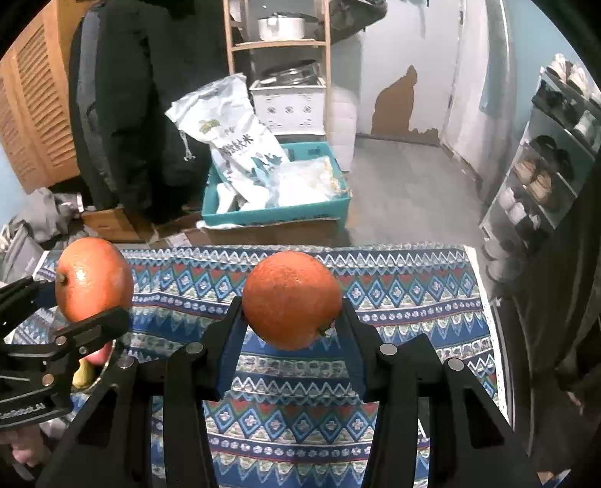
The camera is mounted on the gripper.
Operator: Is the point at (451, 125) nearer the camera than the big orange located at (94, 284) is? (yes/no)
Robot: No
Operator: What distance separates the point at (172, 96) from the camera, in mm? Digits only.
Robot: 444
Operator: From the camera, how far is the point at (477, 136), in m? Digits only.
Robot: 1.112
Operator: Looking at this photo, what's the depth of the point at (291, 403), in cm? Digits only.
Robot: 27.0
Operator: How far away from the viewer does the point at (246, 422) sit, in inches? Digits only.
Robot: 9.7
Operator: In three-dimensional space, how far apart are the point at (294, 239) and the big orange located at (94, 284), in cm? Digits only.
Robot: 52.2
